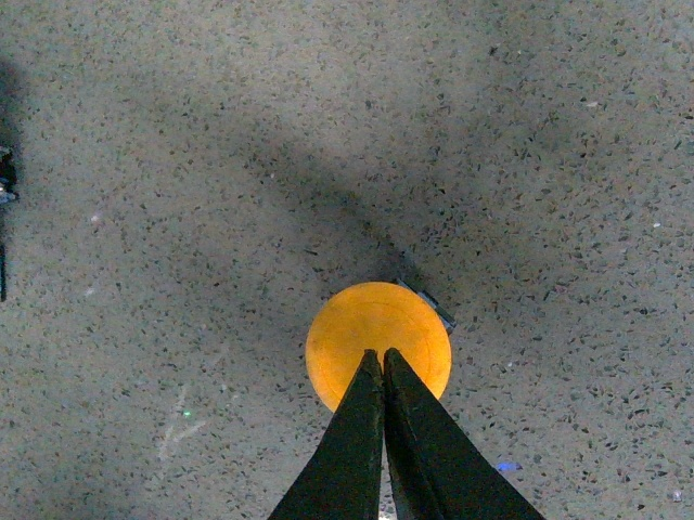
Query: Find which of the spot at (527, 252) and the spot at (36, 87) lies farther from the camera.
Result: spot at (36, 87)
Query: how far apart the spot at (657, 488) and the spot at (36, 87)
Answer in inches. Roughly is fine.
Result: 13
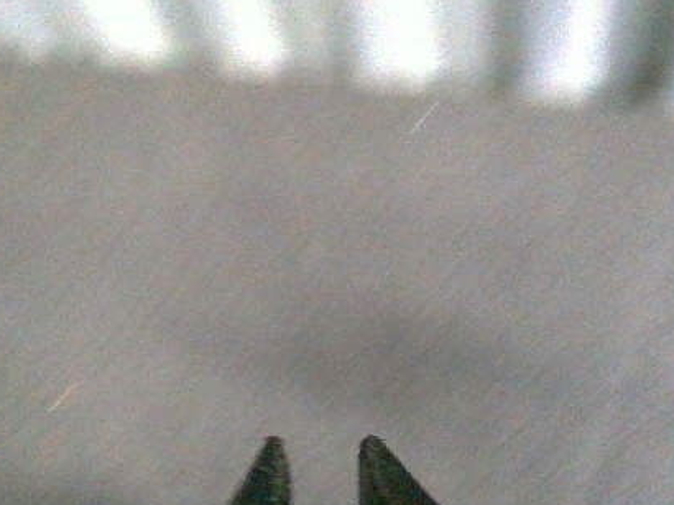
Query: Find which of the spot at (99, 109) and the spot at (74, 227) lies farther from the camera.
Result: spot at (99, 109)
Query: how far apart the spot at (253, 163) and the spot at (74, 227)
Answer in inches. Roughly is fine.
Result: 6
